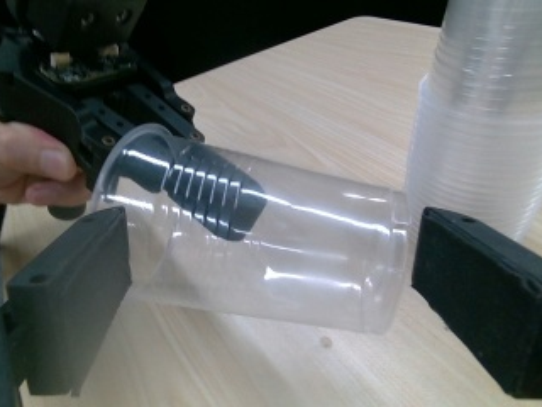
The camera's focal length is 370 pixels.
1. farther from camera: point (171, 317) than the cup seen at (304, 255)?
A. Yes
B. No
A.
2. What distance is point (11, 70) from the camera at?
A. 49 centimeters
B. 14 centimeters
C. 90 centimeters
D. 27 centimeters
B.
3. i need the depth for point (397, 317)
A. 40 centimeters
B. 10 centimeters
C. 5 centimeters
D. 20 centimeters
D.
